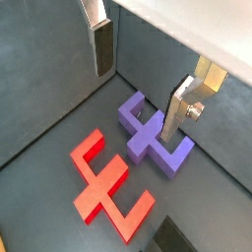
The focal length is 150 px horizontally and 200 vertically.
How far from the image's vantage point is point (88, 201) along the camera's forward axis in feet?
0.83

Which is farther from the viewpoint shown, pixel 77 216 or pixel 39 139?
pixel 39 139

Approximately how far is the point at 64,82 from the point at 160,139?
0.806 ft

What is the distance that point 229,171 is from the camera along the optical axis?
301 mm

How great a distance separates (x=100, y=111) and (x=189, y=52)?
0.23 meters

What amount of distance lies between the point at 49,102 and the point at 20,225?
190 millimetres

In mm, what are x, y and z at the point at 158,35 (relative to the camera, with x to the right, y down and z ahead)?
(88, -168, 376)

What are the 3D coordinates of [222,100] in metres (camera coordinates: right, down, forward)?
(0.202, -0.041, 0.308)

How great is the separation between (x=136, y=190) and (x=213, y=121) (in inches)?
7.52

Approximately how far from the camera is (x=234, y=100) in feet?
0.98

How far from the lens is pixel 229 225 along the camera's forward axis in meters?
0.27

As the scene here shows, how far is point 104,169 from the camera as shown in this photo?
0.28 meters

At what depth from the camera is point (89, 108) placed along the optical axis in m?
0.39

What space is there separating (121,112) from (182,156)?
0.14 m

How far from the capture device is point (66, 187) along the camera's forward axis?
296mm

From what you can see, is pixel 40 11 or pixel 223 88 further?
pixel 40 11

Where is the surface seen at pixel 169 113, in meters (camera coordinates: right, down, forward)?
(0.038, -0.008, 0.126)

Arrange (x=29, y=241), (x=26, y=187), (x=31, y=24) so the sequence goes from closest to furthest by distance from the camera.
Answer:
(x=29, y=241) → (x=26, y=187) → (x=31, y=24)

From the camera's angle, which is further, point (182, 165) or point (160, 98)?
point (160, 98)

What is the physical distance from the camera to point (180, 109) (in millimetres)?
117

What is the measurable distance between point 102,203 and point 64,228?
0.254 ft

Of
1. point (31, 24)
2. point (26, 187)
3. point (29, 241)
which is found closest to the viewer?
point (29, 241)

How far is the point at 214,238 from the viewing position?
0.26 metres
